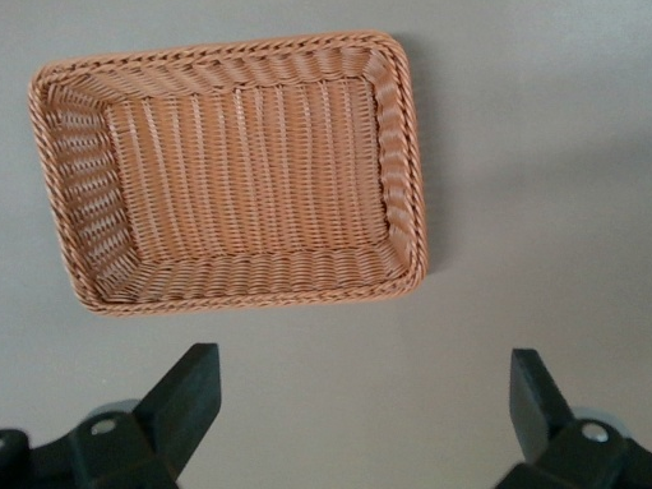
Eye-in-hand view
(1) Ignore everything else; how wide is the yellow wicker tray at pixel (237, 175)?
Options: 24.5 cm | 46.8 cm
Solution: 24.5 cm
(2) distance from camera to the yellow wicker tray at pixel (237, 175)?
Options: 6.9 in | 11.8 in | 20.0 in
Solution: 20.0 in
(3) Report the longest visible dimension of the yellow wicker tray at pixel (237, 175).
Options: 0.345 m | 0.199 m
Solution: 0.345 m
